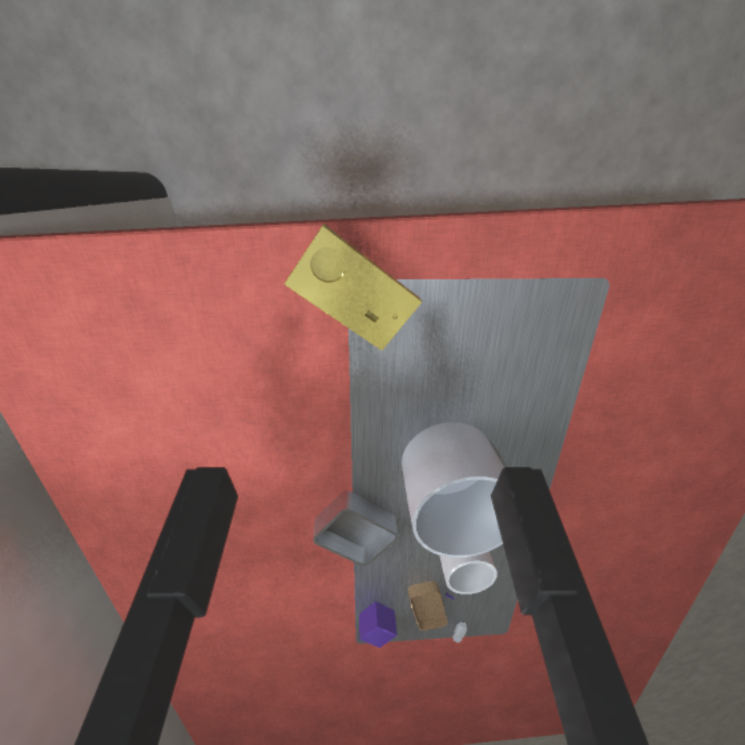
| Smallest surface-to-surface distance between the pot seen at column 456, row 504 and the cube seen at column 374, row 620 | 22 cm |
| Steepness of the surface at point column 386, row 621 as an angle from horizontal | 89 degrees |
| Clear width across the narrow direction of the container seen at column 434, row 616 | 4 cm |
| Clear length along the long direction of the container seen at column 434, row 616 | 9 cm |
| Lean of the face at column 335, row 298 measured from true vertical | 90 degrees |
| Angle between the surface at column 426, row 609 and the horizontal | 0 degrees |
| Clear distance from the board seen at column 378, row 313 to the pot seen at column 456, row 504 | 12 cm |
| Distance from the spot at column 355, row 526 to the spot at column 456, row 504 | 13 cm |
